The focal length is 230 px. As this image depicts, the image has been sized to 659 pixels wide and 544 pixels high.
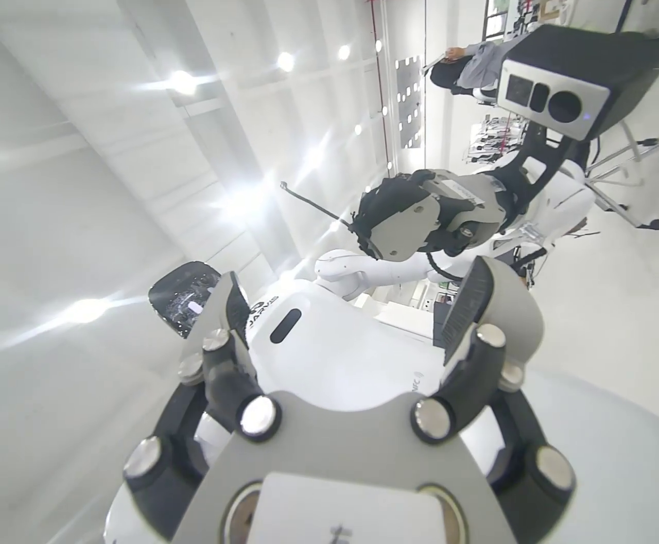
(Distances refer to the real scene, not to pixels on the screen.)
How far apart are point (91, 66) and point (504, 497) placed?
9.521 ft

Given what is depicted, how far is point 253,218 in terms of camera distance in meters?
3.473

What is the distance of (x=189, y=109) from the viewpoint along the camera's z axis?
2.540m

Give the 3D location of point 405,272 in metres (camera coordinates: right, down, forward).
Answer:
(0.131, 0.042, 0.532)

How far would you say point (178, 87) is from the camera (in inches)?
92.40

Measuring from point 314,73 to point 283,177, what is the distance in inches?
78.62

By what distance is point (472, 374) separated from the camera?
0.071m

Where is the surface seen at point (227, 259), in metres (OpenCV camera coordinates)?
(-1.622, 0.072, 3.039)

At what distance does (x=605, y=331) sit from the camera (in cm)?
135.1

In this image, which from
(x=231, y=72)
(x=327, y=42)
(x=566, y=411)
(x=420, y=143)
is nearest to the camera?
(x=566, y=411)

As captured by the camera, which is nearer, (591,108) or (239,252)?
(591,108)

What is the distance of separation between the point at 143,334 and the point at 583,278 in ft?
13.636

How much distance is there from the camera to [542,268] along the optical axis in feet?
7.098

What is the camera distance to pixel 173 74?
2.297m

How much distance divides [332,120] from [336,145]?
475 mm

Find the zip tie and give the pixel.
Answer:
[308, 201]

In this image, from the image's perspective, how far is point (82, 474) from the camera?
2021mm

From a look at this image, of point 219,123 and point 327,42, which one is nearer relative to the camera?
point 219,123
